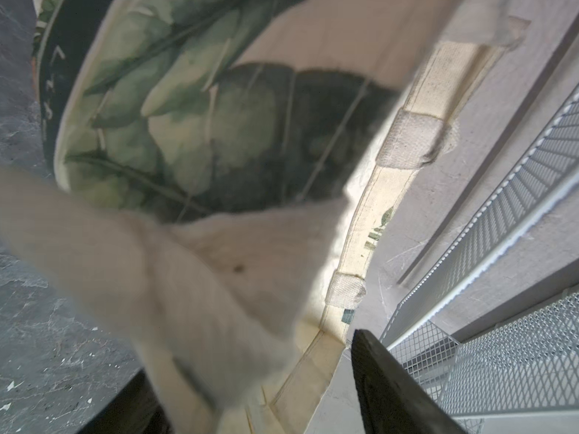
(1) What's the z-distance of the spot at pixel 395,265 from the camera? Use cm.
Solution: 38.1cm
(2) What is the depth value of the spot at pixel 526,268? Use cm.
Solution: 27.6cm
(3) distance from camera to the spot at pixel 561,92? Use cm.
Solution: 17.9cm
(4) What's the distance from my viewpoint to the spot at pixel 27,362? Use cm.
Solution: 23.4cm
(5) Tell me: the spot at pixel 84,323 or the spot at pixel 195,23, which is nearer the camera?
Solution: The spot at pixel 195,23
(6) Depth reading at the spot at pixel 108,420? Use cm.
Solution: 5.7cm
